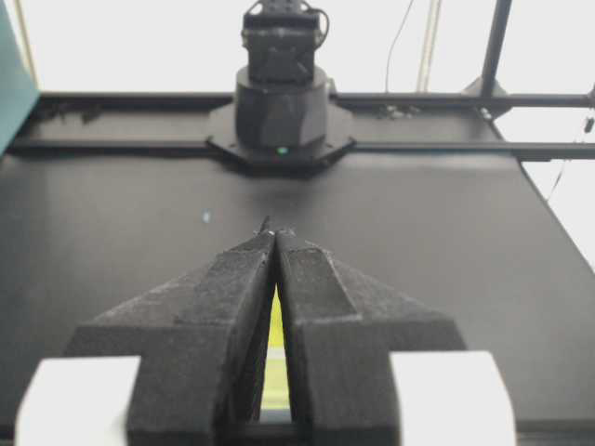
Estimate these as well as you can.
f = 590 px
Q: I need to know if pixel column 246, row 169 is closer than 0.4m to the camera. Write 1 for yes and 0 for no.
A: 0
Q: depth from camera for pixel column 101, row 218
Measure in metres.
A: Approximately 0.661m
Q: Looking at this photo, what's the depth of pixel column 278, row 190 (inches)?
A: Approximately 28.4in
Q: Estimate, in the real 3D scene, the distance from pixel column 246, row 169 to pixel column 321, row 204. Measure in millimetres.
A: Approximately 128mm
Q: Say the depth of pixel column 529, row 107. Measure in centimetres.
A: Approximately 94.8cm
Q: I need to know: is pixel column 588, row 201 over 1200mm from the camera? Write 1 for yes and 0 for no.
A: 0
